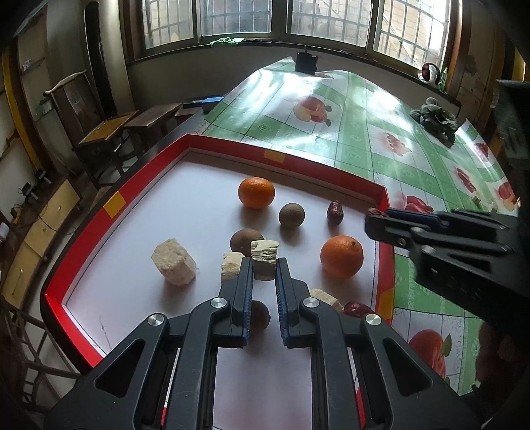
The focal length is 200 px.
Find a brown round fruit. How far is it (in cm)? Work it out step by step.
Pixel: (291, 214)
Edge pixels: (278, 218), (304, 214)
Apparent span = √((304 - 278)² + (218 - 214)²) = 26 px
True span ≈ 2.4 cm
Depth = focal length · true span / apparent span = 200 · 2.4 / 26 = 18.5 cm
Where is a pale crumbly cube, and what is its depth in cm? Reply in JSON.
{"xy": [264, 260], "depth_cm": 11.4}
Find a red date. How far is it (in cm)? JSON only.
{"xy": [335, 212], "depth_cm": 18.4}
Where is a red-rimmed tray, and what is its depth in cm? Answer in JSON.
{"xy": [114, 205], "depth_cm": 17.2}
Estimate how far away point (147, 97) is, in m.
1.408
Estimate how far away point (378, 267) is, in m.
0.161
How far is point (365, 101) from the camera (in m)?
0.422
